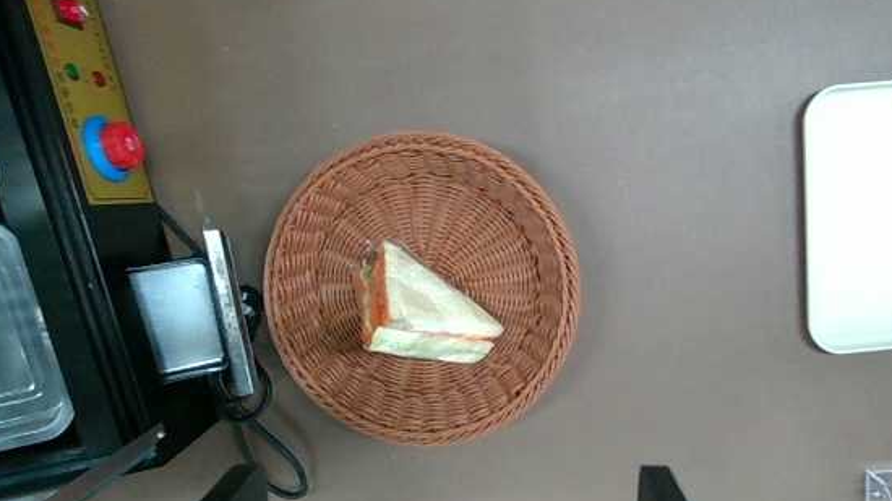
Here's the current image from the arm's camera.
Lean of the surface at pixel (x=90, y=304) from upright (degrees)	37°
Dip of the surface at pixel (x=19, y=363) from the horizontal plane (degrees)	1°
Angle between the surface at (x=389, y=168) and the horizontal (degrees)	56°
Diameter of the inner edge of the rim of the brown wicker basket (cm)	27.2 centimetres
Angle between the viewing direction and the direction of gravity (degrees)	8°
